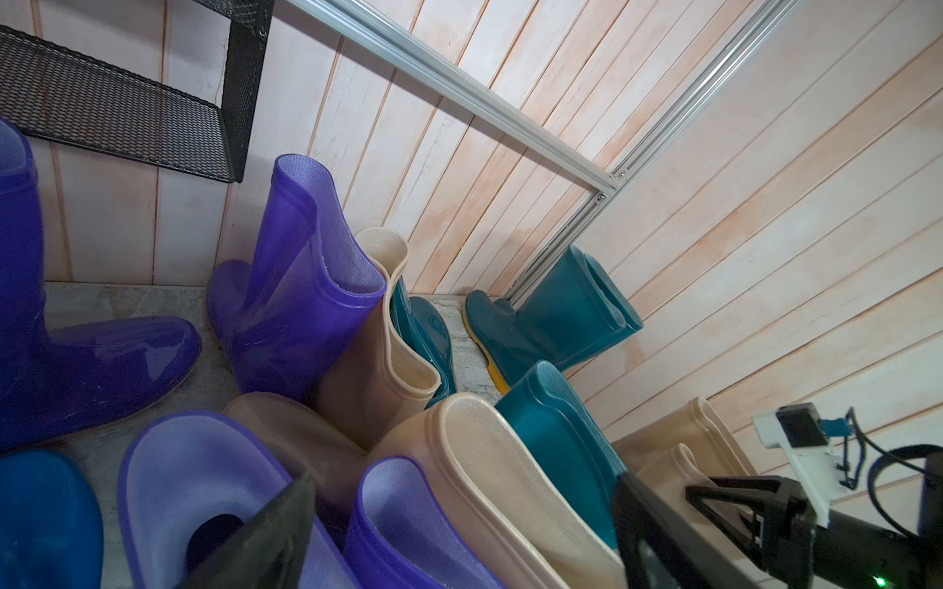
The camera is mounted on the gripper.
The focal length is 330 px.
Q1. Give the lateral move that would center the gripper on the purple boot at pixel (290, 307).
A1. Left 5.5 in

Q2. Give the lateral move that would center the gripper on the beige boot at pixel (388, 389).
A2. Left 2.1 in

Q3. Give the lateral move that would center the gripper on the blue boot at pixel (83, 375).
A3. Left 13.1 in

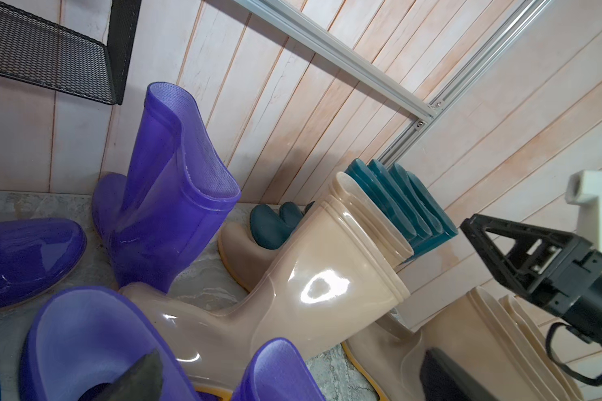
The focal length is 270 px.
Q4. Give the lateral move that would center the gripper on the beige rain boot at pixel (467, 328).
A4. Right 10.5 in

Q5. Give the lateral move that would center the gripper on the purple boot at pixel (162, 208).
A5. Left 4.8 in

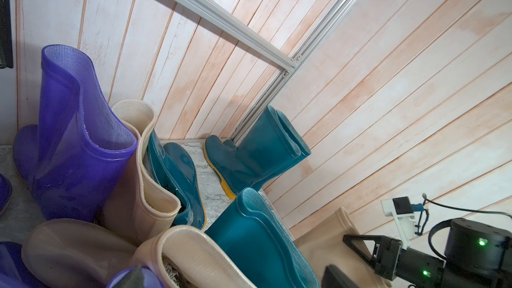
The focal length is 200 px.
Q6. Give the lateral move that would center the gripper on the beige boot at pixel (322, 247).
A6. Right 8.2 in

